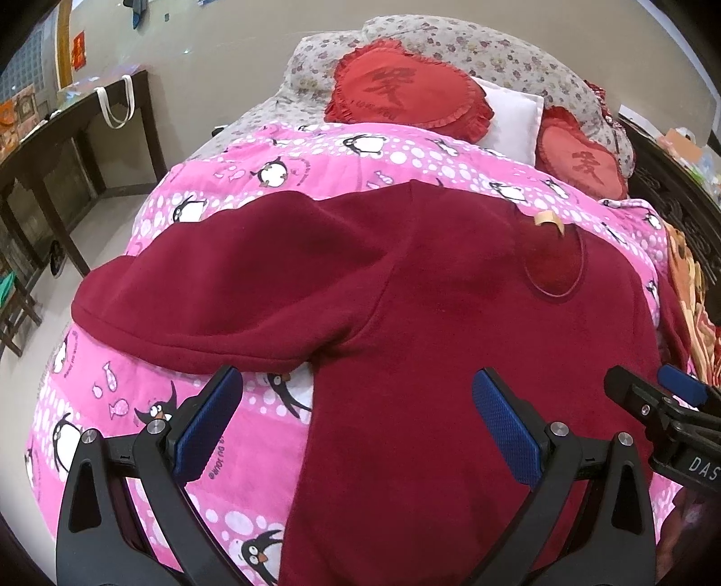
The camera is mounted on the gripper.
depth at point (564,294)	218 millimeters
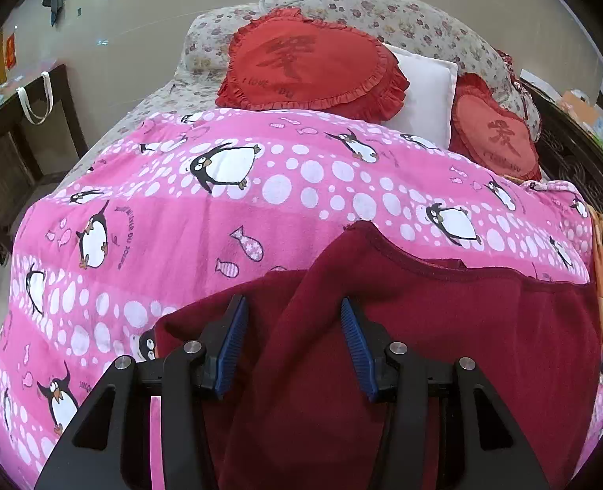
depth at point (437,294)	110 millimeters
